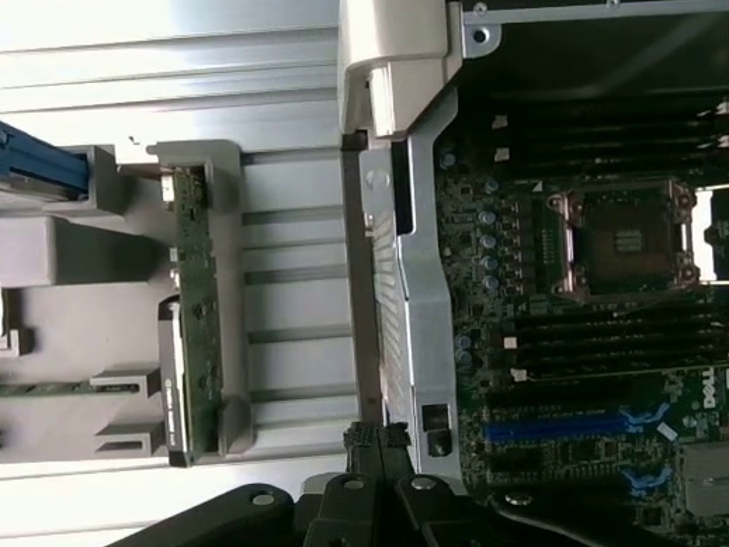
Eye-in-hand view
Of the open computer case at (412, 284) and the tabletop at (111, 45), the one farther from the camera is the tabletop.
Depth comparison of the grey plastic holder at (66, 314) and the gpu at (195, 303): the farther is the grey plastic holder.
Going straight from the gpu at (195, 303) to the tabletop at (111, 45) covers 19 cm.
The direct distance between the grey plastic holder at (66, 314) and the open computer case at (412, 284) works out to 26 cm.
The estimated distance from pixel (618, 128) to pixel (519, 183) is 7 cm.
